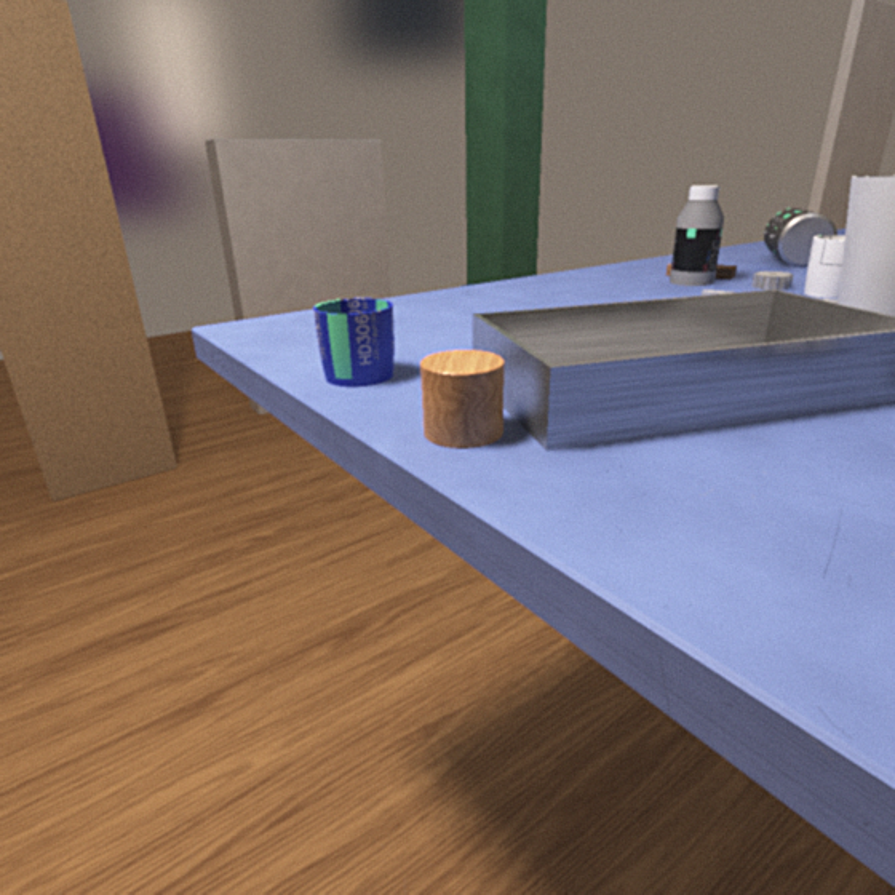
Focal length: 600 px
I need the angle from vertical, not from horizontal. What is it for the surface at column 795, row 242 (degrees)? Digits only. 0
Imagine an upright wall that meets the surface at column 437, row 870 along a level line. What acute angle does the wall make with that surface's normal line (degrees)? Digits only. 0
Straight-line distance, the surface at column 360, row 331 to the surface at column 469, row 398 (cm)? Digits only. 11.4
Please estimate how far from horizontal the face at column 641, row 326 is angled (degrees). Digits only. 90
